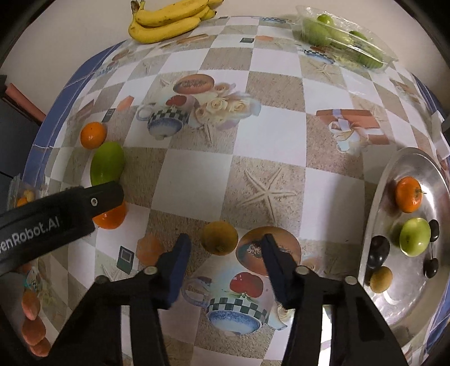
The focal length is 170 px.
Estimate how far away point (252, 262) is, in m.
0.128
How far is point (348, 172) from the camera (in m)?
0.132
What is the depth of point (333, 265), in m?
0.117
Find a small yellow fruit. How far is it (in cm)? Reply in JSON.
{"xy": [221, 238], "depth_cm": 11.5}
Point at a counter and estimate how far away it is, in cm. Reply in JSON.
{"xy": [196, 168], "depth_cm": 15.4}
